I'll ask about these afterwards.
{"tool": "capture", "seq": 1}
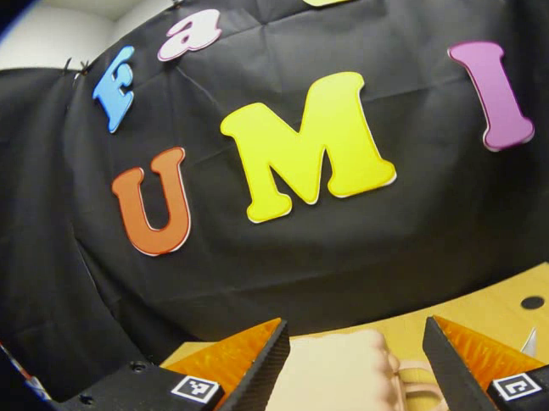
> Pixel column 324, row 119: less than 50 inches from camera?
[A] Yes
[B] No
[A]
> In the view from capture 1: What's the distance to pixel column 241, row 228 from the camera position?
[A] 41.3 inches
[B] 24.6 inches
[B]
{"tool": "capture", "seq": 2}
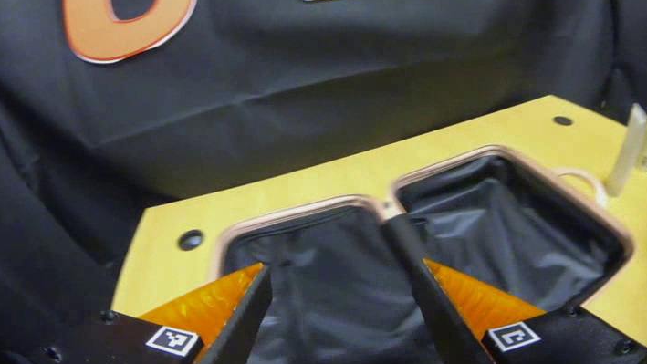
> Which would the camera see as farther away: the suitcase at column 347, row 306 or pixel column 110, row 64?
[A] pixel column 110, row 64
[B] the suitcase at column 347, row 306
[A]
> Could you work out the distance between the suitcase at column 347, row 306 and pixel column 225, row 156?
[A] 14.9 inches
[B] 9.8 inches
[A]
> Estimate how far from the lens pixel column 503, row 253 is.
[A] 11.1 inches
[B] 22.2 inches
[A]
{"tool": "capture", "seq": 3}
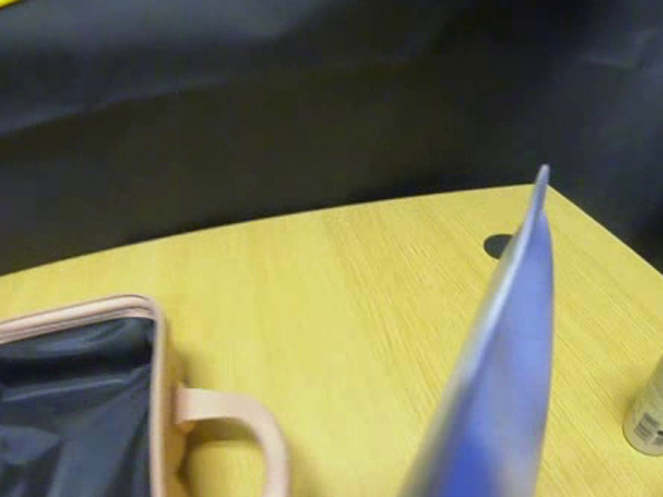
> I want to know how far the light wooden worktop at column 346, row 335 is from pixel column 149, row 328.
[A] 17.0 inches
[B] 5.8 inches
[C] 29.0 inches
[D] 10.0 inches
[B]
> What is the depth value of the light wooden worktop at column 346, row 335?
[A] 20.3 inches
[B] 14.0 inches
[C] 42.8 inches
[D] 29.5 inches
[B]
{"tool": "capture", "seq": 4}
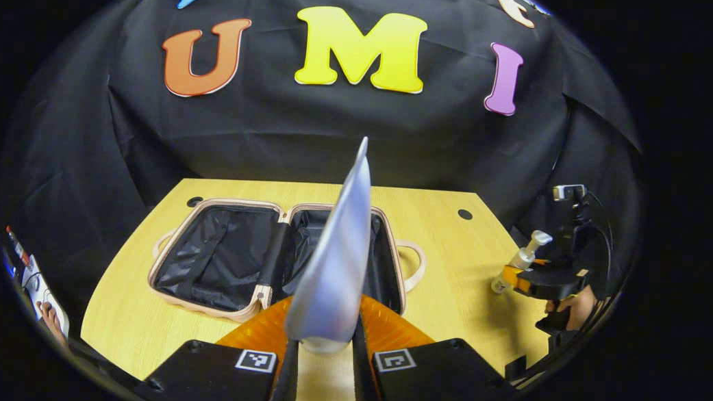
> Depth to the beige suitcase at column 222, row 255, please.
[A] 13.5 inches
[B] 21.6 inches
[A]
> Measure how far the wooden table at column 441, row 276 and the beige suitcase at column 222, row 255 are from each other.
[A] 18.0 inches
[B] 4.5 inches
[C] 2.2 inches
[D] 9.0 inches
[A]
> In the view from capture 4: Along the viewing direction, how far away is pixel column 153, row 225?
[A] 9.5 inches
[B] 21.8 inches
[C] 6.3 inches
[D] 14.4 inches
[D]
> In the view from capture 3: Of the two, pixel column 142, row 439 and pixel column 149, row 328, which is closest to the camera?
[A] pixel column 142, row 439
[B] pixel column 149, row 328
[A]
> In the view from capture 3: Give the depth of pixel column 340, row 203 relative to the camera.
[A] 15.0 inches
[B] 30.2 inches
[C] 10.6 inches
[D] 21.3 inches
[D]
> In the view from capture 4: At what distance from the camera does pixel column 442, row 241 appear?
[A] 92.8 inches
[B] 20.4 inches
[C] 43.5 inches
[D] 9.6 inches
[B]
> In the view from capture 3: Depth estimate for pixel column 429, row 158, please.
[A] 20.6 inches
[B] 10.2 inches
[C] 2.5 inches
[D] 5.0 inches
[A]
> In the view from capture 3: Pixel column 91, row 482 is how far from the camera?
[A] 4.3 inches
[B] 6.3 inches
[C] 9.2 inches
[C]
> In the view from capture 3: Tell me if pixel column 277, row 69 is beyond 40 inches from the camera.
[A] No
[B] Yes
[A]
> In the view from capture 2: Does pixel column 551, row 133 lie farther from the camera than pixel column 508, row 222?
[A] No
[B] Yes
[B]
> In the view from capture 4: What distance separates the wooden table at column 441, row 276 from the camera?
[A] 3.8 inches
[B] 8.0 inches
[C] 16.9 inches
[C]
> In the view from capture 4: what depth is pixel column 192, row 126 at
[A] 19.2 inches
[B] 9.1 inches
[A]
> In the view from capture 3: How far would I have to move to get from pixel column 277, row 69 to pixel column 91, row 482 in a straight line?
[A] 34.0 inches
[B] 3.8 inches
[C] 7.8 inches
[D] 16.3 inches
[D]
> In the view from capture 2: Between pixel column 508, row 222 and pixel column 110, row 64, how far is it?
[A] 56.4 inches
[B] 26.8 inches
[B]
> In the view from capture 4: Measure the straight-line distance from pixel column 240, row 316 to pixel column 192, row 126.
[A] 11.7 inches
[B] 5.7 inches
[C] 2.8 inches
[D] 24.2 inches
[D]
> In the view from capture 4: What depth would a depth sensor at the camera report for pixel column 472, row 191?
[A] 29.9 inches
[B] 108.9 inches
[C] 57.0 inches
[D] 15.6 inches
[A]
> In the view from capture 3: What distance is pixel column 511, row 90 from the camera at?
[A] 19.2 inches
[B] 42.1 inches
[A]
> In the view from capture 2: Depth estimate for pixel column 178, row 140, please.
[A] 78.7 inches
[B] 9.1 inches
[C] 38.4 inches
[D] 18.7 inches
[D]
